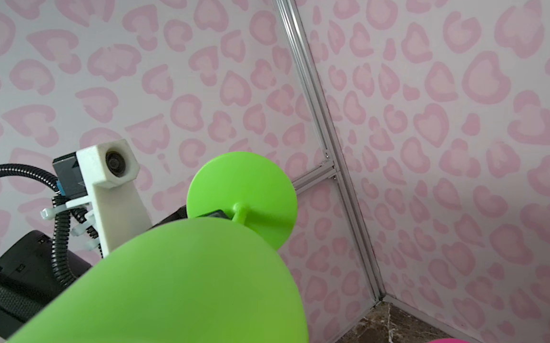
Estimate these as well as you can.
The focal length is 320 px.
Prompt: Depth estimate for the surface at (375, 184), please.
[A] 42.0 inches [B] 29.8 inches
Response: [B] 29.8 inches

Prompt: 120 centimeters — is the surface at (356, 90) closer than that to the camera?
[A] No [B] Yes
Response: [B] Yes

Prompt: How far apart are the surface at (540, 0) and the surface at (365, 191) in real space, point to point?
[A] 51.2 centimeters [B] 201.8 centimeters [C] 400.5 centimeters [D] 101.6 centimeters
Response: [A] 51.2 centimeters

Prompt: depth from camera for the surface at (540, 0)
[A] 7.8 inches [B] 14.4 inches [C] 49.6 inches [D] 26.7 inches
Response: [B] 14.4 inches

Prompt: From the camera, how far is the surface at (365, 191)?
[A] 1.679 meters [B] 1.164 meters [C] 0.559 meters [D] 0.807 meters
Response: [D] 0.807 meters

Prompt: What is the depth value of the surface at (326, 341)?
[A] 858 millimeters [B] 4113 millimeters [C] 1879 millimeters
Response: [A] 858 millimeters

